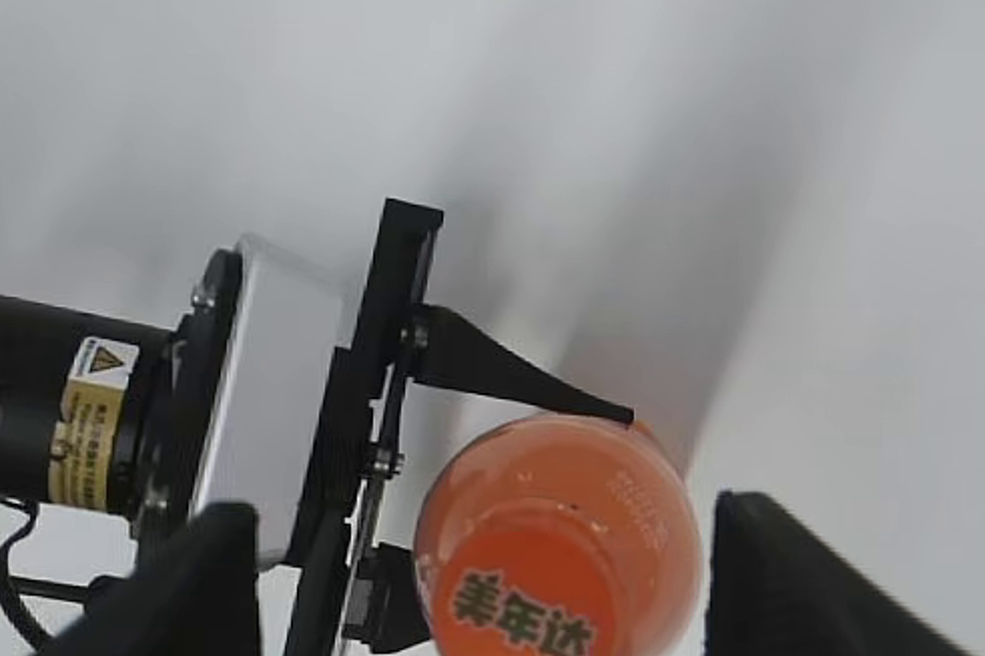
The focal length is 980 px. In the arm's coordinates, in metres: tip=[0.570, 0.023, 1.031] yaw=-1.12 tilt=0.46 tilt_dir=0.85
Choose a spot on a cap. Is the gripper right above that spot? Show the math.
Cap: pixel (544, 606)
Going straight down, the gripper lands at: (519, 534)
Offset right in the image ≈ 0.003 m
Offset up in the image ≈ -0.009 m
Image right, in the arm's axes = (cos(yaw), sin(yaw)) = (cos(-1.12), sin(-1.12)) = (0.436, -0.900)
Image up, in the arm's axes = (-sin(yaw), cos(yaw)) = (0.900, 0.436)
Move = offset right × image right + offset up × image up = 0.003 × (0.436, -0.900) + (-0.009) × (0.900, 0.436) = (-0.007, -0.007) m
New position = tip + move = (0.570, 0.023) + (-0.007, -0.007) = (0.563, 0.016) m
Length of the move = √((-0.007)² + (-0.007)²) = 0.010 m
Lined up (within 0.02 m)? 0.010 < 0.02, so yes
